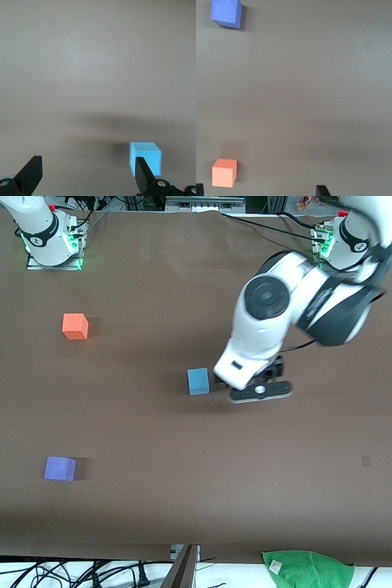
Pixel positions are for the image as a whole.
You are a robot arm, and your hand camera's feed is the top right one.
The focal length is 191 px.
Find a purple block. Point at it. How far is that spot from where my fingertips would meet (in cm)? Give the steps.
Where the fingertips would meet: at (261, 188), depth ≈ 16.4 cm
Purple block: at (226, 12), depth ≈ 45.0 cm
Forward = object depth - fingertip depth = 45.0 - 16.4 = 28.6 cm
Right of the fingertips ≈ -10.2 cm
Down from the fingertips ≈ -31.3 cm
Total distance = sqrt(forward^2 + right^2 + down^2) = sqrt(28.6^2 + (-10.2)^2 + (-31.3)^2) = 43.6 cm
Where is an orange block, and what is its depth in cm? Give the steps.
Pixel: (224, 173)
Edge pixels: (223, 186), (225, 159)
Apparent size = sqrt((225 - 223)^2 + (186 - 159)^2) = 27 px
True size ≈ 8.3 cm
Distance from the camera = focal length * true size / apparent size = 191 * 8.3 / 27 = 58.7 cm
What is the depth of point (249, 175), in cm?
62.3
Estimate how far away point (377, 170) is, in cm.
61.5
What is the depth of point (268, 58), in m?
0.535
